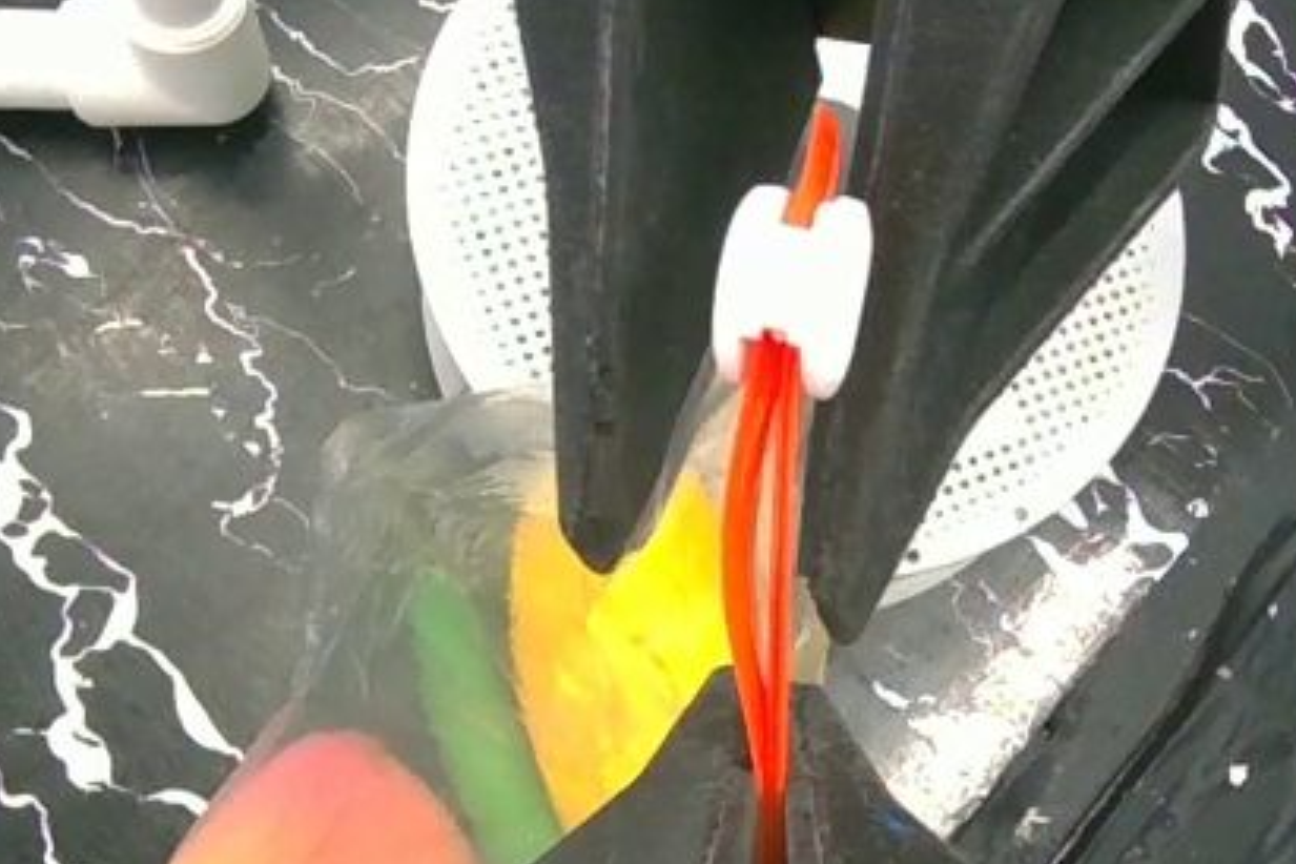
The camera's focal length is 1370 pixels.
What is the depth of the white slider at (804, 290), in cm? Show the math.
Physical size ≈ 1.3 cm
Endpoints: (716, 272), (861, 303)
Apparent size = √((861 - 716)² + (303 - 272)²) = 148 px
Distance from the camera = focal length · physical size / apparent size = 1370 · 1.3 / 148 = 12.0 cm
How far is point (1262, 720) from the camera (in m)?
0.409
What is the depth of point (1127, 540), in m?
0.411
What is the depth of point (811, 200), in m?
0.122
